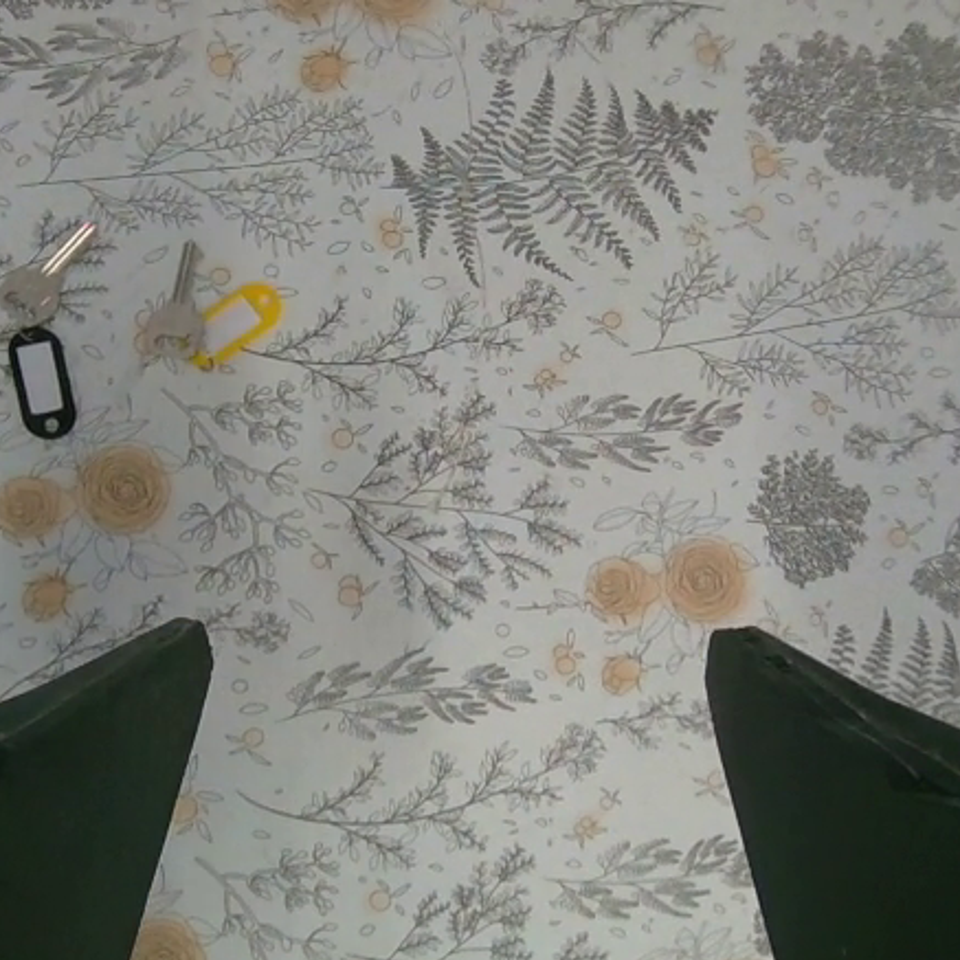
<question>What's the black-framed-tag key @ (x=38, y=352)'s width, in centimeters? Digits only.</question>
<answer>2.2</answer>
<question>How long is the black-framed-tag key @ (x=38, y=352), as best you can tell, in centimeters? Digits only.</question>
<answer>4.8</answer>
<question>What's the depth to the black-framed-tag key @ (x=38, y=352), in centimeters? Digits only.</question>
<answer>36.1</answer>
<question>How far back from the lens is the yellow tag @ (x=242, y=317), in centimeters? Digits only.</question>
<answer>37.2</answer>
